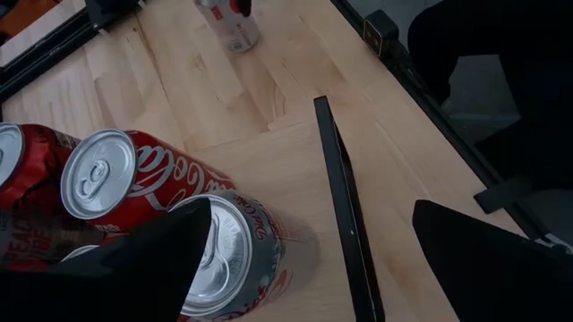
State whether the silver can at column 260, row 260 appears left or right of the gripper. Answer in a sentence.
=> Measured against the claw, the silver can at column 260, row 260 lies left.
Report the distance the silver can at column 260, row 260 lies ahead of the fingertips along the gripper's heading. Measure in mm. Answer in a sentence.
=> The approach depth from the fingertips to the silver can at column 260, row 260 is about 9 mm.
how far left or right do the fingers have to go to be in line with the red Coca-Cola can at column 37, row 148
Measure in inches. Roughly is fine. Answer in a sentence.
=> The arm's lateral step to align the jaws with the red Coca-Cola can at column 37, row 148 is 7 in to the left.
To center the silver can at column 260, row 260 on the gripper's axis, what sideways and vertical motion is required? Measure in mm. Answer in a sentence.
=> The alignment correction needed for the silver can at column 260, row 260 in the gripper frame is 23 mm to the left and 29 mm down.
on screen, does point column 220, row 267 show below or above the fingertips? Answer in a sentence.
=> Point column 220, row 267 appears below the fingertips in the shot.
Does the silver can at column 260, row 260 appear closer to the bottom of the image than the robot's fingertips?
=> Yes.
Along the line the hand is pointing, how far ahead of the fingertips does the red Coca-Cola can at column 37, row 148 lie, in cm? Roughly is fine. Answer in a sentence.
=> In the gripper's forward direction, the gap from the tips to the red Coca-Cola can at column 37, row 148 measures 9 cm.
